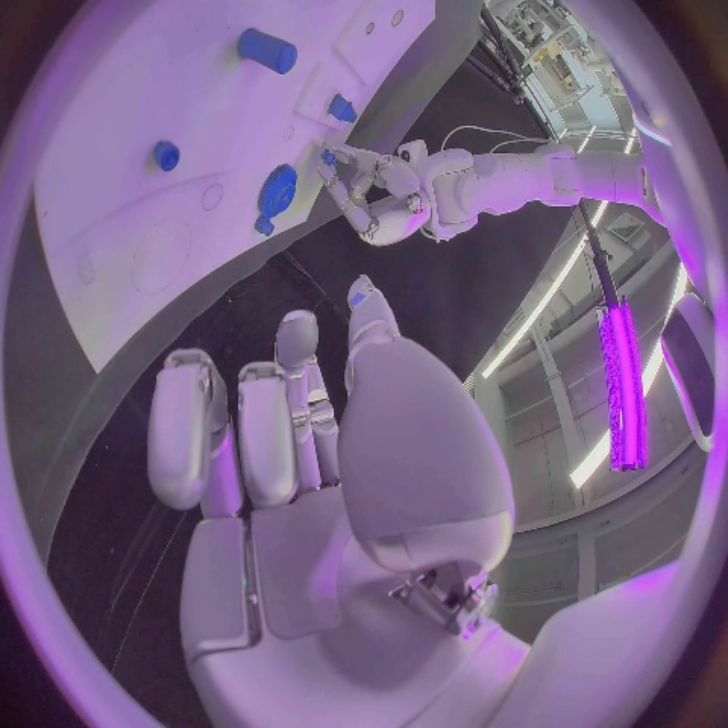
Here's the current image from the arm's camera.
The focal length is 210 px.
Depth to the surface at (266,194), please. approx. 23 cm
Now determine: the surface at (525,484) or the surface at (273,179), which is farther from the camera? the surface at (525,484)
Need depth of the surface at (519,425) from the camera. approx. 234 cm
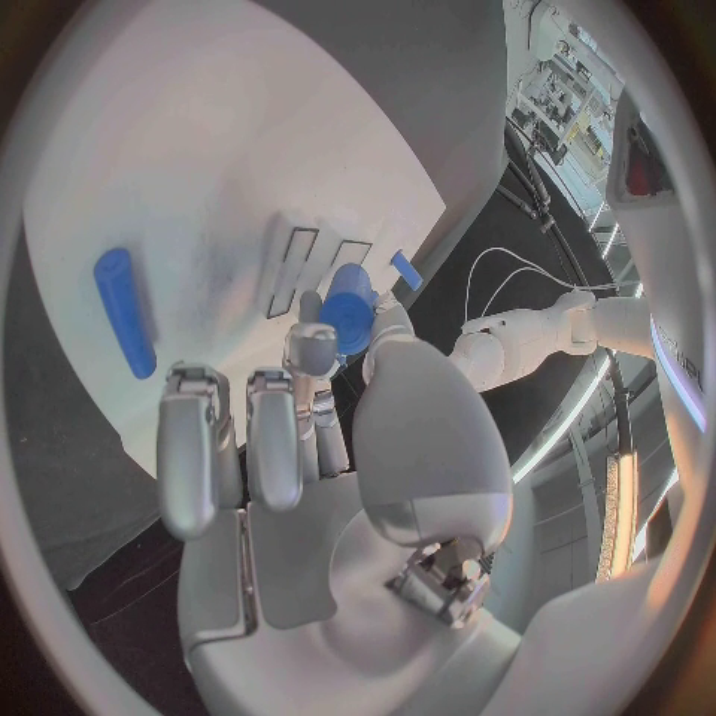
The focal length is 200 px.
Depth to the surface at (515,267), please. approx. 49 cm
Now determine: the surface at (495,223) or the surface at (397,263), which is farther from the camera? the surface at (495,223)
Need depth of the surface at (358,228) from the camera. approx. 15 cm
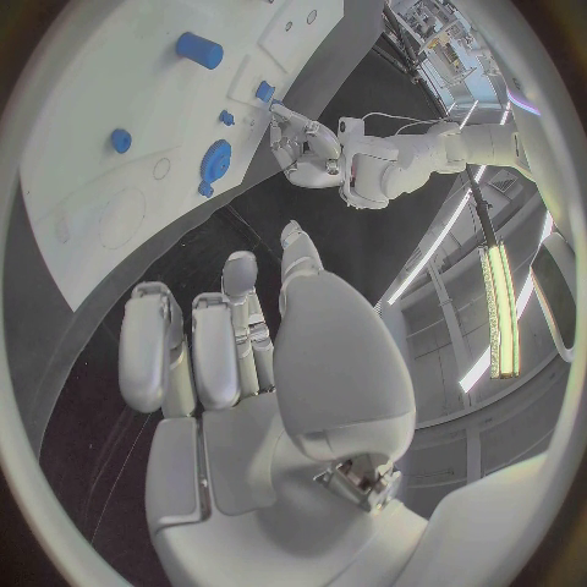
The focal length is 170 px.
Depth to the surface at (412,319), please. approx. 261 cm
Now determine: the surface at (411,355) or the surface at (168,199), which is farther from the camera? the surface at (411,355)
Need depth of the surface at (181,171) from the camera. approx. 20 cm
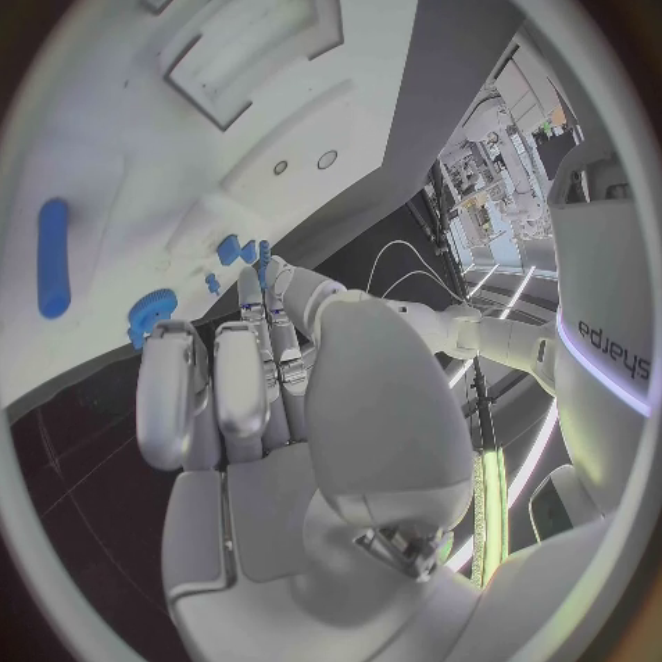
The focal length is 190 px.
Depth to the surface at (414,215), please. approx. 61 cm
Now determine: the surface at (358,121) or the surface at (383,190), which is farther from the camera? the surface at (383,190)
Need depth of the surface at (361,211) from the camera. approx. 40 cm
